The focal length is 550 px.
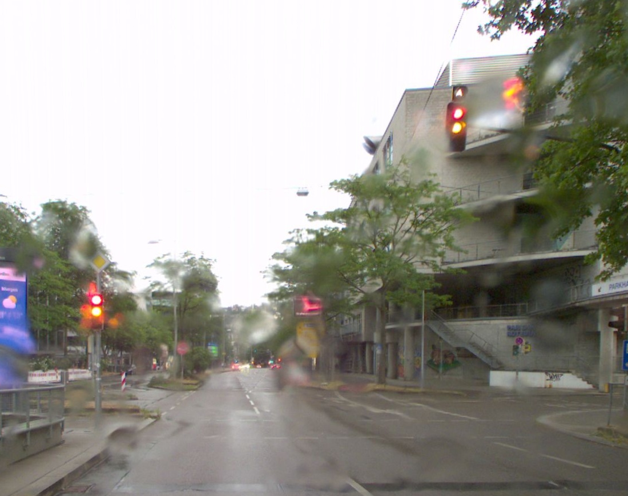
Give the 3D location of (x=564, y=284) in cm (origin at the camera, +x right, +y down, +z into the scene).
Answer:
(1736, 295, 4317)

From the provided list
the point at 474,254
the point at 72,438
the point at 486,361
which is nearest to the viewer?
the point at 72,438

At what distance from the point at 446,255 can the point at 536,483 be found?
3834 centimetres

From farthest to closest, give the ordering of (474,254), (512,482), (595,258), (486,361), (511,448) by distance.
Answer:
(474,254), (486,361), (595,258), (511,448), (512,482)

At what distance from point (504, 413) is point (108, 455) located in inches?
564

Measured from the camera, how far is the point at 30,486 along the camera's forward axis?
5677 mm

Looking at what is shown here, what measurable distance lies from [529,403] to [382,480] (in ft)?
65.9

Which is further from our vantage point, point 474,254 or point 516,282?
point 516,282

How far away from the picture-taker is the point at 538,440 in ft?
39.5

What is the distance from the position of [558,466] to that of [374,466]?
9.08 feet

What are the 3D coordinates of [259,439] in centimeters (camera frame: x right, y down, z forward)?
(-118, 404, 1145)

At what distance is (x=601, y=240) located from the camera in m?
16.5

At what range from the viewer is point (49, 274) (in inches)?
1927

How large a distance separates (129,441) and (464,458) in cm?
643

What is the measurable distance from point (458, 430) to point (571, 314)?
28626mm

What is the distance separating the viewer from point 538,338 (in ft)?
133

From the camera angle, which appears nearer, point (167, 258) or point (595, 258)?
point (595, 258)

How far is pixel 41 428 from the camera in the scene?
8.23 metres

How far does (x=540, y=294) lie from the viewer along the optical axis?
1836 inches

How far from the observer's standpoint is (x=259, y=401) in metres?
24.6

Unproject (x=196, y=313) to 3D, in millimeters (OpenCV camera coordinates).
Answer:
(-12221, 6467, 55922)

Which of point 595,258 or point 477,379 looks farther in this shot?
point 477,379

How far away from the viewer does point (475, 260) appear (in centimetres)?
4272
